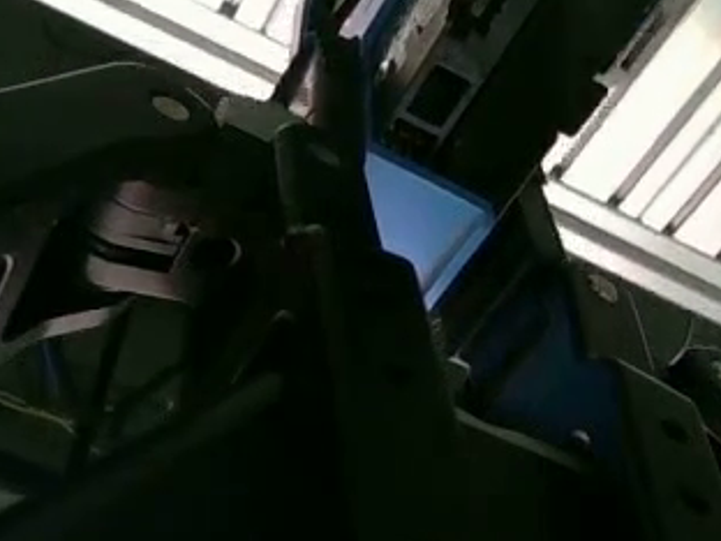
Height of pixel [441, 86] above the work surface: 32.1 cm
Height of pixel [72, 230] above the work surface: 34.8 cm
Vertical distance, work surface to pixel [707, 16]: 0.0 cm
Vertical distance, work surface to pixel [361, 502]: 38.8 cm
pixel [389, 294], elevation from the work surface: 36.0 cm
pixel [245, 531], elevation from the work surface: 38.6 cm
